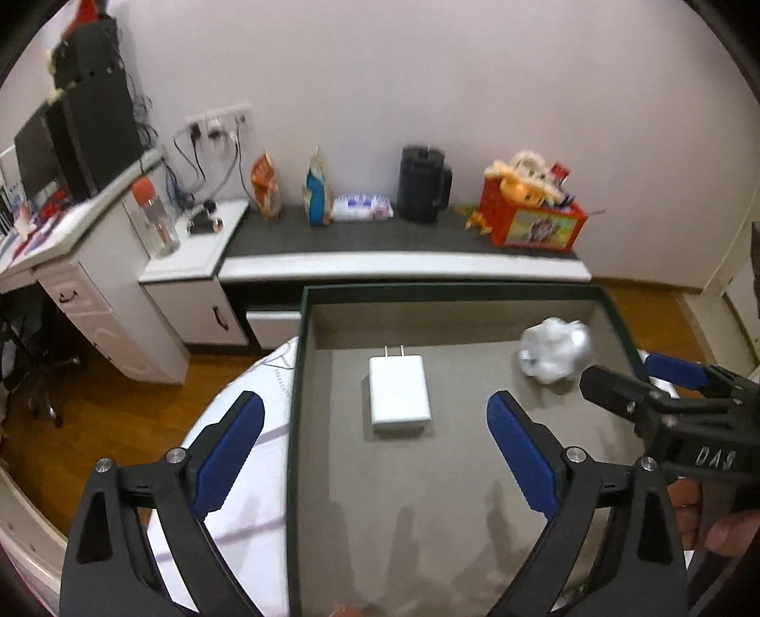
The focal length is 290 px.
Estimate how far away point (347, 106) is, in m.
0.719
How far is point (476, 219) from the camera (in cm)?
91.9
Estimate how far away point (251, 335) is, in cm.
94.8
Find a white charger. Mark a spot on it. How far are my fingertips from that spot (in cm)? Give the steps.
Where the fingertips would meet: at (372, 388), depth ≈ 13.1 cm
White charger: at (399, 403), depth ≈ 18.7 cm
Ahead = object depth - fingertip depth = 18.7 - 13.1 = 5.6 cm
Right of the fingertips ≈ 1.8 cm
Down from the fingertips ≈ 2.6 cm
Total distance = √(ahead² + right² + down²) = √(5.6² + 1.8² + 2.6²) = 6.4 cm
